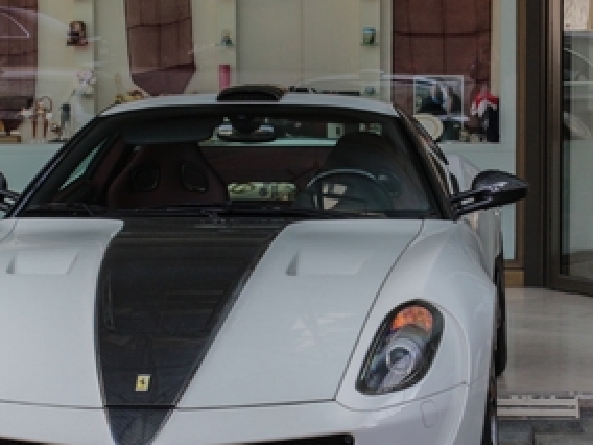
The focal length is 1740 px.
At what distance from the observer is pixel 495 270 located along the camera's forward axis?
759 centimetres

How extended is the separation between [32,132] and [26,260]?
644cm

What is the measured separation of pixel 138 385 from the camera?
4.80 m

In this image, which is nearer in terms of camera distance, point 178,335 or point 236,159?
point 178,335

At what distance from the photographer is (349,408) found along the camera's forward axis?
474cm

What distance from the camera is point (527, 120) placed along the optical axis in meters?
11.3

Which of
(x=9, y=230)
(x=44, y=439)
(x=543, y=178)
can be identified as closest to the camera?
(x=44, y=439)

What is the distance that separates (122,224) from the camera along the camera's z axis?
5.94 metres

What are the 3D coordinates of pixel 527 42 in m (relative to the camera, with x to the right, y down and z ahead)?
(1.51, -1.18, 11.36)

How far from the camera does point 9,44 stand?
469 inches

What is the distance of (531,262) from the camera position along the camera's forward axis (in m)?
11.3

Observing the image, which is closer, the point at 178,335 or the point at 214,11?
the point at 178,335

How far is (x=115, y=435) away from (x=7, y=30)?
7.62 m

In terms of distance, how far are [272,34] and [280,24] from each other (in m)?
0.09

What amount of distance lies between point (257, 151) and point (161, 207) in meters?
0.46

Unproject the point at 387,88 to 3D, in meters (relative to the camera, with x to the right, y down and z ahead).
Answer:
(0.61, -0.89, 11.59)

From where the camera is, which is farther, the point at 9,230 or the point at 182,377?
the point at 9,230

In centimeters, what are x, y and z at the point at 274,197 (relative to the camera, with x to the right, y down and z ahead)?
(-8, -9, 619)

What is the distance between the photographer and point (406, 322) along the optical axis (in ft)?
16.4

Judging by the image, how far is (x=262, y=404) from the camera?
4.74m

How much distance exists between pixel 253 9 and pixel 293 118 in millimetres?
5361

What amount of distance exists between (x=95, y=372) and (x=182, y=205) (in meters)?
1.41

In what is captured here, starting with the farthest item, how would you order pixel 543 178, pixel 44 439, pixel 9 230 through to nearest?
1. pixel 543 178
2. pixel 9 230
3. pixel 44 439
